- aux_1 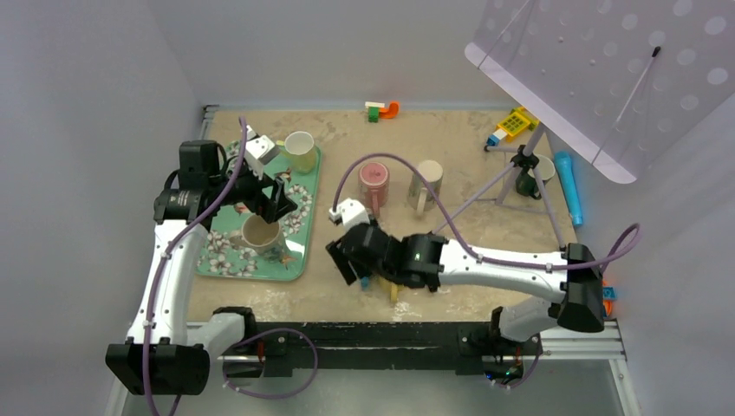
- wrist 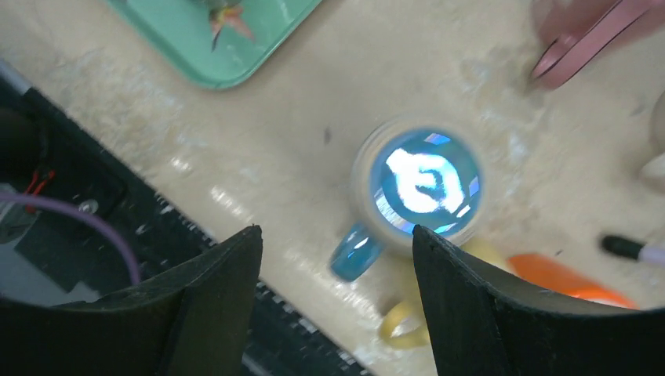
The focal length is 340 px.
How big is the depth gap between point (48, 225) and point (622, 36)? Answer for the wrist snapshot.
7.4 cm
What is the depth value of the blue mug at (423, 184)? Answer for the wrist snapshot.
19.0 cm
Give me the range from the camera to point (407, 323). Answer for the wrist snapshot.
29.0 cm
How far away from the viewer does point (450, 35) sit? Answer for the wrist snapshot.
29.6 cm
